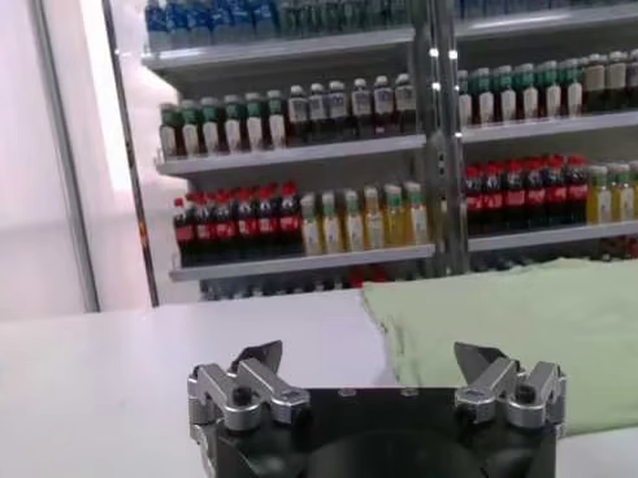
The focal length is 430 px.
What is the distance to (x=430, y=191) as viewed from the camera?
1.363m

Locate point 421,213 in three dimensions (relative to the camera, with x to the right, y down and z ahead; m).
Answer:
(0.339, -0.083, 1.397)

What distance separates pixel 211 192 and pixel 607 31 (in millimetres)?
1532

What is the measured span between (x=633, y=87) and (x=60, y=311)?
8.392 ft

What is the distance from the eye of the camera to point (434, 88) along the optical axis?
4.078 feet

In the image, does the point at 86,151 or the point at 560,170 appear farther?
the point at 86,151

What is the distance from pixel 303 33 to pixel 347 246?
710 millimetres

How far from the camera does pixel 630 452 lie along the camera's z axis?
264 millimetres

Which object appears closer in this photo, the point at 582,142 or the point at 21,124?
the point at 582,142

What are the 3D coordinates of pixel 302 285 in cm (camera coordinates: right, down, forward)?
(-6.2, 17.6, 164.5)

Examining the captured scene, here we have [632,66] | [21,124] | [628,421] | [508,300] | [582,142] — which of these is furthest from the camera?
[21,124]

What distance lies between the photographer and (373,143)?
1.354m

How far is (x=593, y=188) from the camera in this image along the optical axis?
1369 millimetres

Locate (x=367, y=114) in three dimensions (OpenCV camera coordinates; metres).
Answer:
(0.158, -0.403, 1.395)

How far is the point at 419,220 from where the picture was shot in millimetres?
1397

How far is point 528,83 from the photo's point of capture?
135.9cm

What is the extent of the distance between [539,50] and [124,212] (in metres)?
1.898

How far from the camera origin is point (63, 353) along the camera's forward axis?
58.3 cm

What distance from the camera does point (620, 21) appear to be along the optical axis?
1352 mm

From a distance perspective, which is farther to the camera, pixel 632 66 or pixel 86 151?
pixel 86 151

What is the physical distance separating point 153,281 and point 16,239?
1173 mm

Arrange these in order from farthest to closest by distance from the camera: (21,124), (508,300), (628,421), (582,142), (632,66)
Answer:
(21,124) > (582,142) > (632,66) > (508,300) > (628,421)

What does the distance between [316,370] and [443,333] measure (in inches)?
6.23
